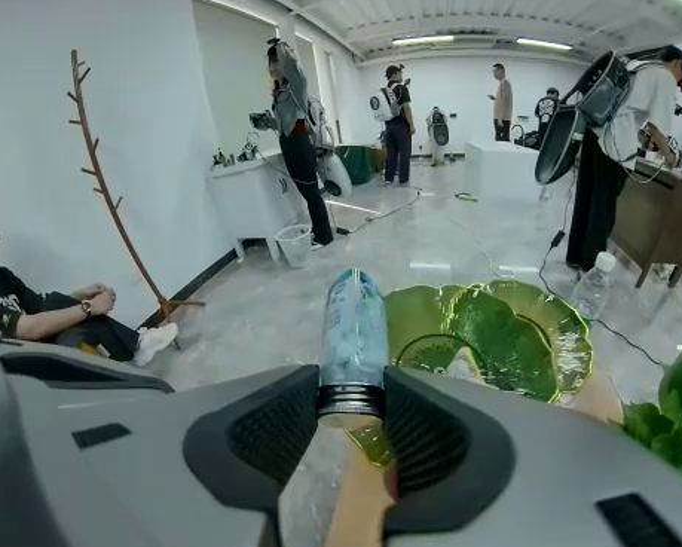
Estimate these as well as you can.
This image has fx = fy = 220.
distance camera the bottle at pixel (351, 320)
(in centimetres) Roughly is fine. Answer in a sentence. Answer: It's roughly 12 centimetres from the lens.
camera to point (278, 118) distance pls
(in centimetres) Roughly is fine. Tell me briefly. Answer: Approximately 129 centimetres.
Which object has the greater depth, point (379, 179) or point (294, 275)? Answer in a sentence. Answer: Point (379, 179) is the farther one.
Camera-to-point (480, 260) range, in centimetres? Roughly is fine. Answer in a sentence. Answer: It's about 137 centimetres away.
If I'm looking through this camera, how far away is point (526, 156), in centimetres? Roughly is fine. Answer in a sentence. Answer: Its depth is about 181 centimetres.
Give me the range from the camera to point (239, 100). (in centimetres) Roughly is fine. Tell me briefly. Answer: 176 centimetres, roughly.
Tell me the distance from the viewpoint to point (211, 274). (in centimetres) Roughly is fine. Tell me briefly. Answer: Estimated at 178 centimetres.
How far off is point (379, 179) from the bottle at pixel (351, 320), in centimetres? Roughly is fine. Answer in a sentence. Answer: It comes to 380 centimetres.
